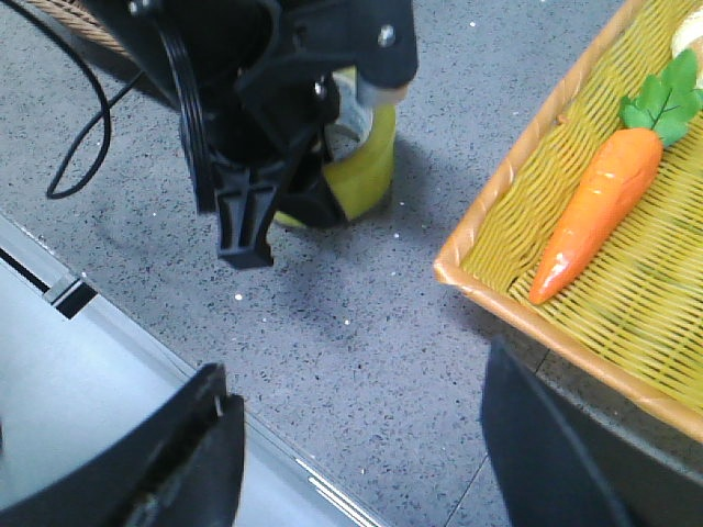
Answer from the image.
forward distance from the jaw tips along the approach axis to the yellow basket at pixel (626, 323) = 7.5 inches
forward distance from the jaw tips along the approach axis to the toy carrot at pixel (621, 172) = 9.3 inches
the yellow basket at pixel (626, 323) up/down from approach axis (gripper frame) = 3.2 inches down
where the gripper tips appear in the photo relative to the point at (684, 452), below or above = above
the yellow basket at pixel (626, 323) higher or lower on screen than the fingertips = higher
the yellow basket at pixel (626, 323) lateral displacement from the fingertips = 6.3 inches to the right
